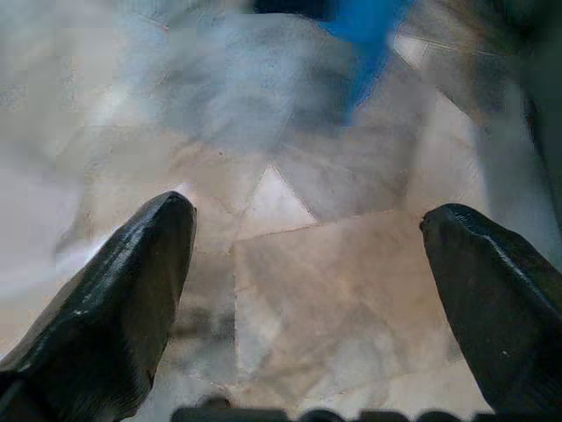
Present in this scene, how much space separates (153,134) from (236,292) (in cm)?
39.4

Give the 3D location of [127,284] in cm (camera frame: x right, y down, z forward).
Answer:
(-2.7, 1.4, 6.3)

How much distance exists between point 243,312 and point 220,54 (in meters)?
0.610

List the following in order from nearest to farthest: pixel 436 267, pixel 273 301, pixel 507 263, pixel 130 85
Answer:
1. pixel 507 263
2. pixel 436 267
3. pixel 273 301
4. pixel 130 85

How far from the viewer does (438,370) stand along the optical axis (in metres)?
0.674

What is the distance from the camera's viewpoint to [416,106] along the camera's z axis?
860mm

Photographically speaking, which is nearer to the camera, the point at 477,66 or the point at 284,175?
the point at 284,175

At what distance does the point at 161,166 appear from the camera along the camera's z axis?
757 millimetres

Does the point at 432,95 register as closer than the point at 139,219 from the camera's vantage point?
No

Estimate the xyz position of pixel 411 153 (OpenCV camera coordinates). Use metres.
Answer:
(0.301, -0.124, 0.824)

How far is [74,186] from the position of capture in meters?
0.734

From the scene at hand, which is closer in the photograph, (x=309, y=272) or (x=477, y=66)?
(x=309, y=272)

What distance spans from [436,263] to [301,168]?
0.692m

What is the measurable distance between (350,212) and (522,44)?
66.3 centimetres

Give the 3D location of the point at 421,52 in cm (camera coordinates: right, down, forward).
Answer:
(35.6, -39.5, 90.4)

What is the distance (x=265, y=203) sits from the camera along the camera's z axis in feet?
2.449

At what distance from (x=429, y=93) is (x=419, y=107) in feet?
0.166

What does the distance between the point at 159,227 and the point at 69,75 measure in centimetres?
94.6

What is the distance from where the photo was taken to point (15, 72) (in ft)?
2.723

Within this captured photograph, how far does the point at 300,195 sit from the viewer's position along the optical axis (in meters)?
0.759

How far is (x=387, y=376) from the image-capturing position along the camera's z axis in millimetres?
662

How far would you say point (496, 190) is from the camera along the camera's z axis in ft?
2.690

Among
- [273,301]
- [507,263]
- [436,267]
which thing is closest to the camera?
[507,263]
